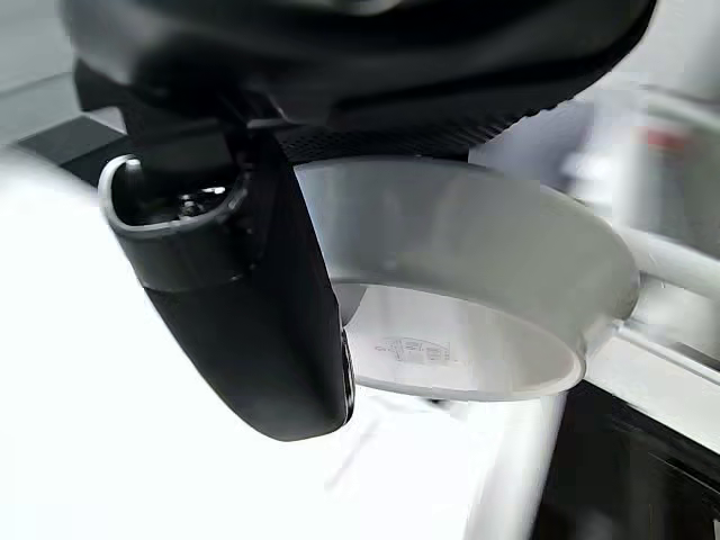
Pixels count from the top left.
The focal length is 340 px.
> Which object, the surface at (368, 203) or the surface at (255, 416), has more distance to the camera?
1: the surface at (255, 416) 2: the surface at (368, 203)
2: the surface at (368, 203)
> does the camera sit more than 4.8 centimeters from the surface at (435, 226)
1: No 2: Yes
2: Yes
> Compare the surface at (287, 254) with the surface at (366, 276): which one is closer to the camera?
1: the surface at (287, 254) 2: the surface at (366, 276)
1: the surface at (287, 254)
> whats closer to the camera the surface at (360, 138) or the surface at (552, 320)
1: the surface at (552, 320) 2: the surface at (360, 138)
2: the surface at (360, 138)
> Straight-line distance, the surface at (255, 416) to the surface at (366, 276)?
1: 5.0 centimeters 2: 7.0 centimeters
1: 5.0 centimeters
